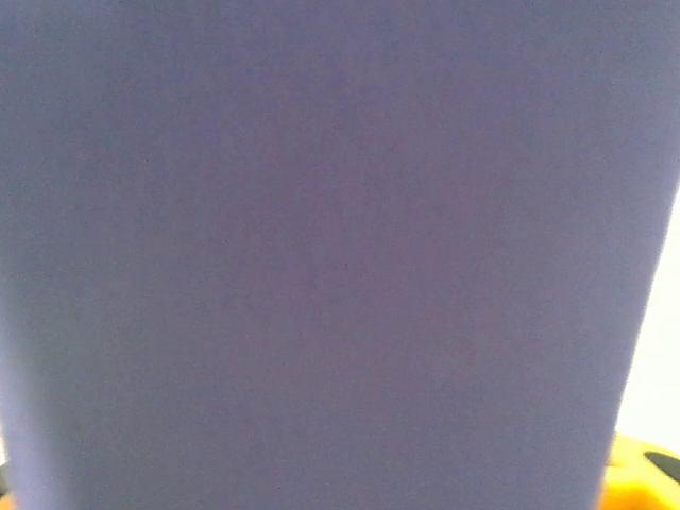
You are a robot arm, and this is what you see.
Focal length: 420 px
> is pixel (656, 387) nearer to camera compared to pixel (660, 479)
no
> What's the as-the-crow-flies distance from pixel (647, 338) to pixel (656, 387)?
2.6in
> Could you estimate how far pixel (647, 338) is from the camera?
12.2in
